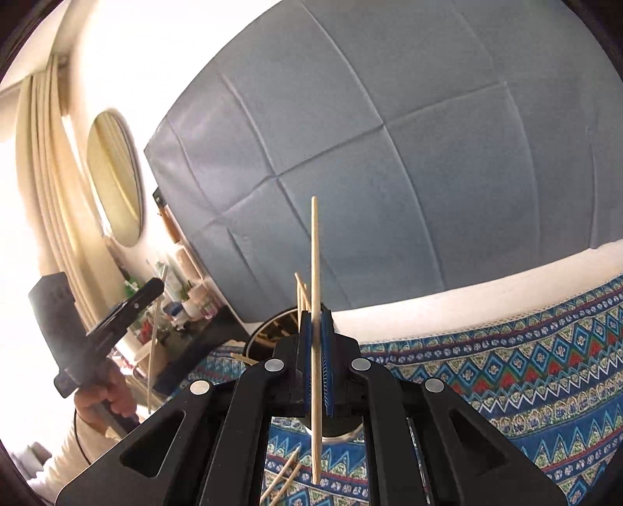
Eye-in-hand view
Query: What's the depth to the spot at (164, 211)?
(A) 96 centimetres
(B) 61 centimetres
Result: (B)
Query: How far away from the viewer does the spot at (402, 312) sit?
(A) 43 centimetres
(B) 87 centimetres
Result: (A)
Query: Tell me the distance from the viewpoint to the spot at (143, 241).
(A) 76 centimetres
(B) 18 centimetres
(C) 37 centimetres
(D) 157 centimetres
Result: (A)
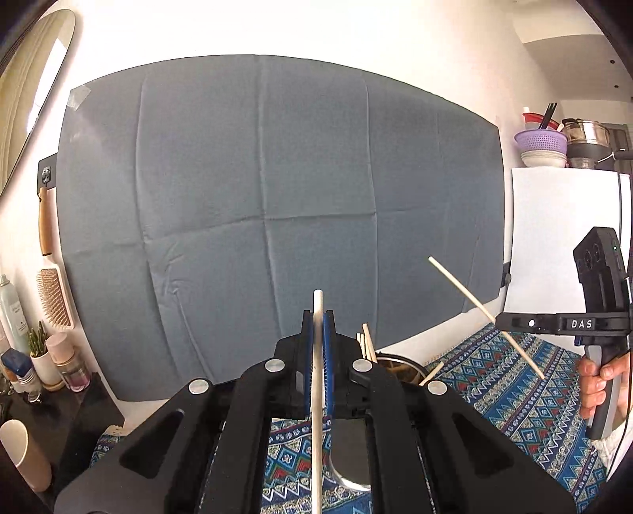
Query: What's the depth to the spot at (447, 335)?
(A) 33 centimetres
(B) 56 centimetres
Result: (B)
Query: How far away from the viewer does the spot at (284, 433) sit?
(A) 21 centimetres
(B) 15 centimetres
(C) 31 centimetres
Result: (C)
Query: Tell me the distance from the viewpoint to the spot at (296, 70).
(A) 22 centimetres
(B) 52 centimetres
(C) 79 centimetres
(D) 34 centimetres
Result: (D)
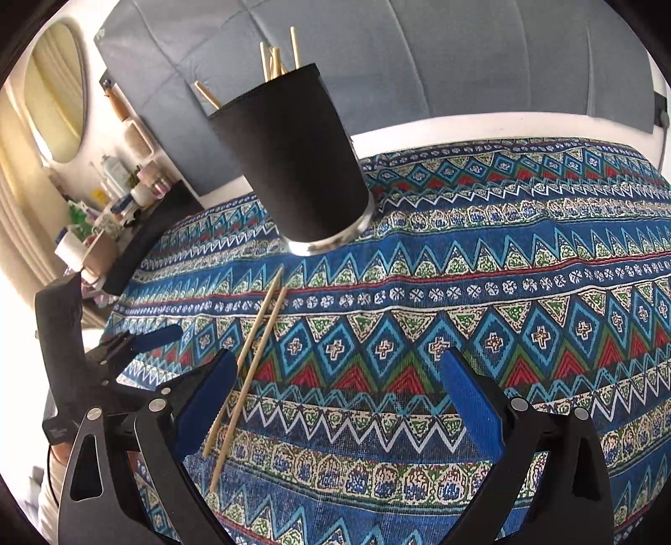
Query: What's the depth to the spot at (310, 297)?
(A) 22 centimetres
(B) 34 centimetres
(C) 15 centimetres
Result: (A)
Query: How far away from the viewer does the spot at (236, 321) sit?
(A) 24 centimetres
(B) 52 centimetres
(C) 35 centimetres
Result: (A)
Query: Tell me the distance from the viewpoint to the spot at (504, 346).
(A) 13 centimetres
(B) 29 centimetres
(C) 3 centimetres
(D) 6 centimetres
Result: (A)
